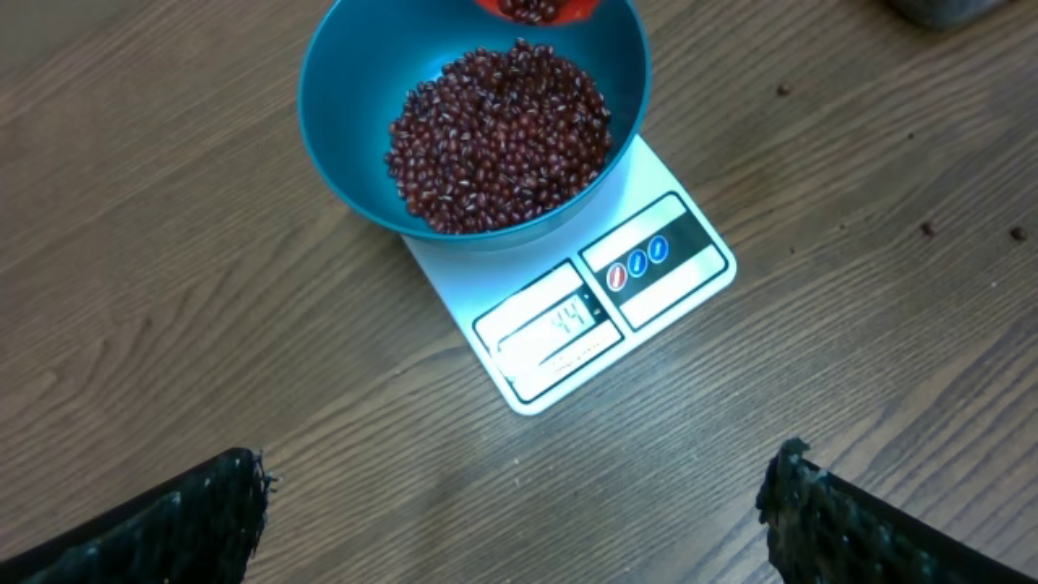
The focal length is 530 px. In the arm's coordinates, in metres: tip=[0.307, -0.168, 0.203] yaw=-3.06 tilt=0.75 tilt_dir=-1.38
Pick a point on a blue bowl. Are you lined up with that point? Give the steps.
Blue bowl: at (383, 42)
Spot straight below the gripper: (555, 461)
Error right in the picture ≈ -0.092 m
Error up in the picture ≈ 0.222 m
Picture right, in the arm's axes = (cos(yaw), sin(yaw)) = (cos(-3.06), sin(-3.06)) = (-0.997, -0.082)
Picture up, in the arm's axes = (-sin(yaw), cos(yaw)) = (0.082, -0.997)
Move = error right * picture right + error up * picture up = -0.092 * (-0.997, -0.082) + 0.222 * (0.082, -0.997) = (0.110, -0.214) m
Target = tip + move = (0.307, -0.168) + (0.110, -0.214) = (0.417, -0.382) m
Distance to move = sqrt(0.110^2 + (-0.214)^2) = 0.241 m
Lined up (within 0.02 m)? 0.241 >= 0.02, so no
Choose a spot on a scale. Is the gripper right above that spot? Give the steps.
Scale: at (557, 300)
Spot straight below the gripper: (555, 461)
Error right in the picture ≈ 0.001 m
Error up in the picture ≈ 0.087 m
Picture right, in the arm's axes = (cos(yaw), sin(yaw)) = (cos(-3.06), sin(-3.06)) = (-0.997, -0.082)
Picture up, in the arm's axes = (-sin(yaw), cos(yaw)) = (0.082, -0.997)
Move = error right * picture right + error up * picture up = 0.001 * (-0.997, -0.082) + 0.087 * (0.082, -0.997) = (0.006, -0.087) m
Target = tip + move = (0.307, -0.168) + (0.006, -0.087) = (0.313, -0.255) m
Distance to move = sqrt(0.006^2 + (-0.087)^2) = 0.087 m
Lined up (within 0.02 m)? 0.087 >= 0.02, so no
